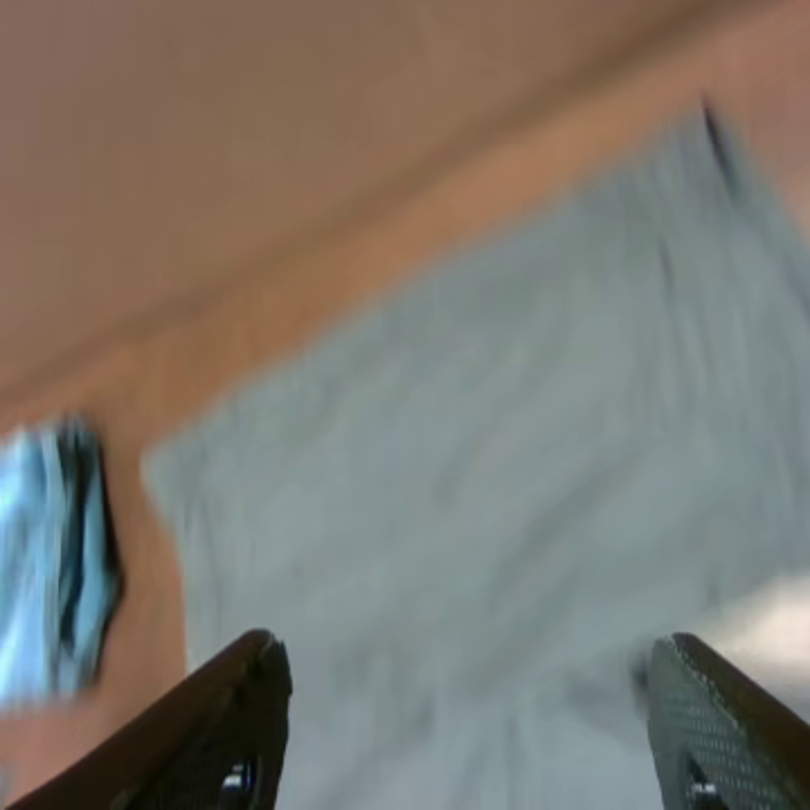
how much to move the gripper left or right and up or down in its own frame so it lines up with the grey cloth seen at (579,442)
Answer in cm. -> right: 6.7, down: 13.7
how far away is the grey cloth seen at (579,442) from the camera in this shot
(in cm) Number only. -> 44.9
